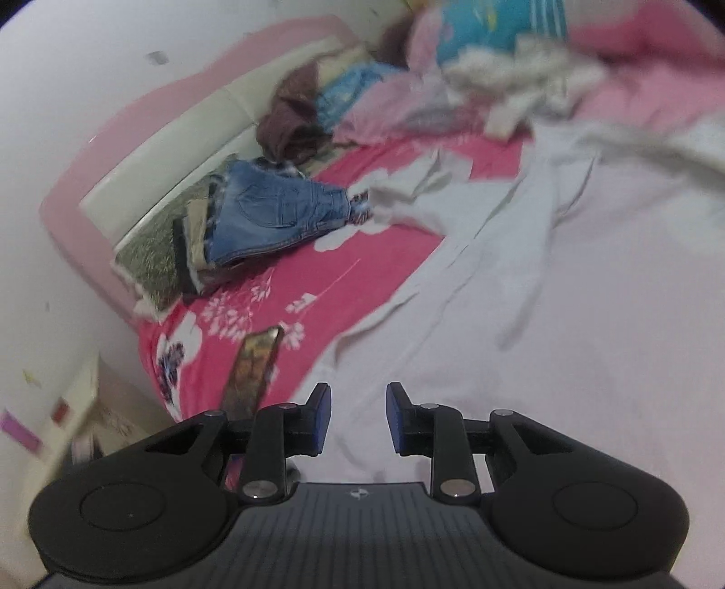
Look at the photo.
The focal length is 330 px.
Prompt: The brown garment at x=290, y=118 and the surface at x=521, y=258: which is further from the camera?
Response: brown garment at x=290, y=118

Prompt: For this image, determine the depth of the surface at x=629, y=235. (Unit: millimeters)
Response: 247

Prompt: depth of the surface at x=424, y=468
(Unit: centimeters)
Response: 21.8

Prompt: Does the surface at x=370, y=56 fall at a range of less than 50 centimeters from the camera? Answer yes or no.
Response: no

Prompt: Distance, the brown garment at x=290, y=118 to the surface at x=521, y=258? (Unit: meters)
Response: 0.843

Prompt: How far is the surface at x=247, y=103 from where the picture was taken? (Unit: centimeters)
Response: 99.1

